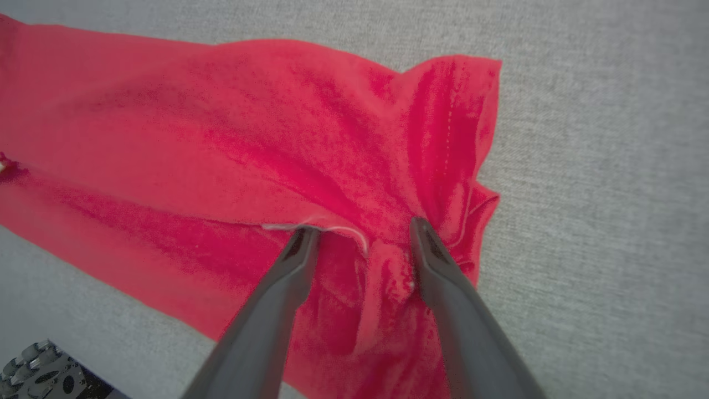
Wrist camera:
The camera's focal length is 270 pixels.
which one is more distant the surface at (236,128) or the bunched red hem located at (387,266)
surface at (236,128)

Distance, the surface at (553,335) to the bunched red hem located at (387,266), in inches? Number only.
2.5

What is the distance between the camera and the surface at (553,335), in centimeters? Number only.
9.4

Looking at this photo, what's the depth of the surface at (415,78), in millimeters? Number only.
106

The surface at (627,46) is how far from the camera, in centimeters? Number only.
10.4

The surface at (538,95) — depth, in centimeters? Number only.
10.7

